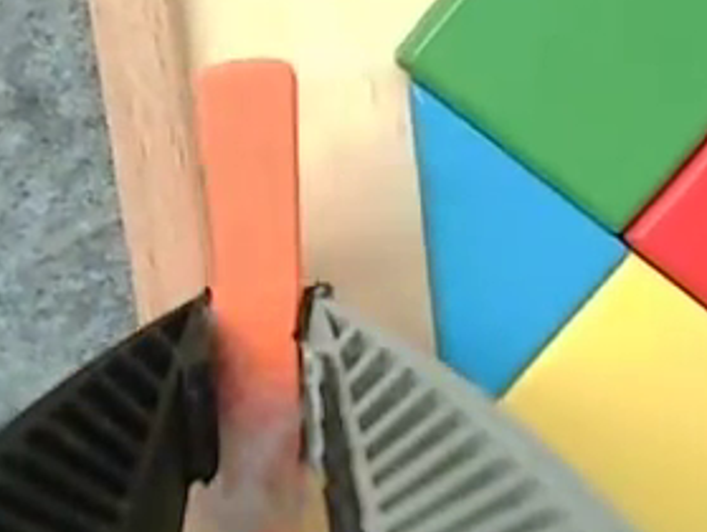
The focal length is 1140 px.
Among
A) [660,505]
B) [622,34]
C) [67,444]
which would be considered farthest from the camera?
[660,505]

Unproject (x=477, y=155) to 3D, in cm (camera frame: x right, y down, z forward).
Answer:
(1.5, -1.3, 13.9)

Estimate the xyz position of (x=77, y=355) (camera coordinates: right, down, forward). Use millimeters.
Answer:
(-38, 12, 157)

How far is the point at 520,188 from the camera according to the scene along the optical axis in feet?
0.459

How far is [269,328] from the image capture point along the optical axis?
12.7 cm

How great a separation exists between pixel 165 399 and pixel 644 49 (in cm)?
6.8

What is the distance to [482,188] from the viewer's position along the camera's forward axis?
0.459 feet

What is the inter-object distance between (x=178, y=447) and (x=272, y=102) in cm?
3.6

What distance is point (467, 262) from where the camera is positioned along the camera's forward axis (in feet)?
0.468

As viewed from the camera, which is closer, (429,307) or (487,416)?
(487,416)

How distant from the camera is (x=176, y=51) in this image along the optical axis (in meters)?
0.137

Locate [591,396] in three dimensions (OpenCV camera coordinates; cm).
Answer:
(3.0, 1.6, 14.9)

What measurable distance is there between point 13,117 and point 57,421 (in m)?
0.055

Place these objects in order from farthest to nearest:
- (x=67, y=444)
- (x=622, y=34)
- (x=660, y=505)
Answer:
(x=660, y=505)
(x=622, y=34)
(x=67, y=444)

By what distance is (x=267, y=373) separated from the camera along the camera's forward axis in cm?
12.9

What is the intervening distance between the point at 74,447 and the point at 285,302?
0.100ft

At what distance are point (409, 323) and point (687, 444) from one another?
3.8 centimetres

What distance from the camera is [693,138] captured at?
5.42 inches

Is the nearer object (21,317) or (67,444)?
(67,444)

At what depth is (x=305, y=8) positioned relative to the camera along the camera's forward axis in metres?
0.140

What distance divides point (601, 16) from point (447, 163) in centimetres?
2.5

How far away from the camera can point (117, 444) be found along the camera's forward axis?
10.8cm

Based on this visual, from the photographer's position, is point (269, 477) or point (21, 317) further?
point (21, 317)
